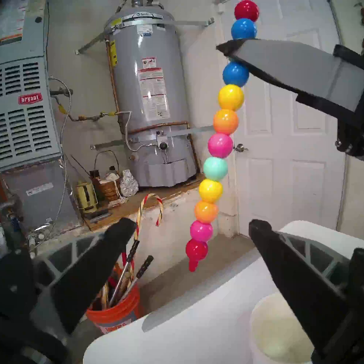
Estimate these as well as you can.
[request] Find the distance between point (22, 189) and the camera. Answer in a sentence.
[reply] Relative to the camera, point (22, 189) sits at a depth of 891 millimetres.
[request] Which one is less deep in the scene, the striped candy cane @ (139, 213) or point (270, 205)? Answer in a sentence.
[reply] From the camera's viewpoint, the closer of the striped candy cane @ (139, 213) and point (270, 205) is the striped candy cane @ (139, 213).
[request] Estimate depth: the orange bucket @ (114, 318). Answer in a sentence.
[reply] Looking through the camera, the orange bucket @ (114, 318) is about 762 millimetres away.
